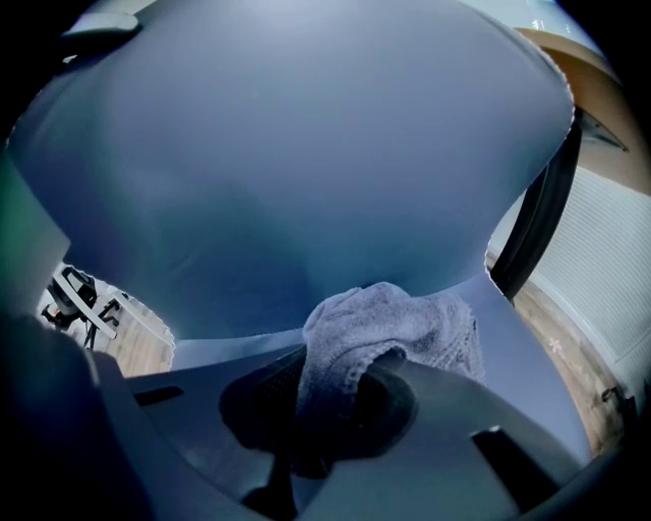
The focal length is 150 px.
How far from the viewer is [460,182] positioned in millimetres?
74

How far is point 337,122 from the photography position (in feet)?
0.173
